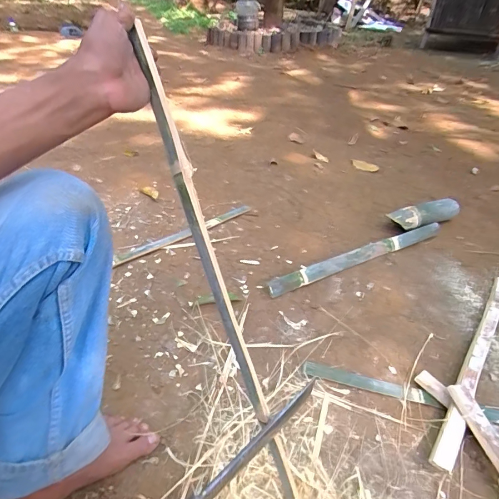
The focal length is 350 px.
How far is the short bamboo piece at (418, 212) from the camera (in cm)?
120.8
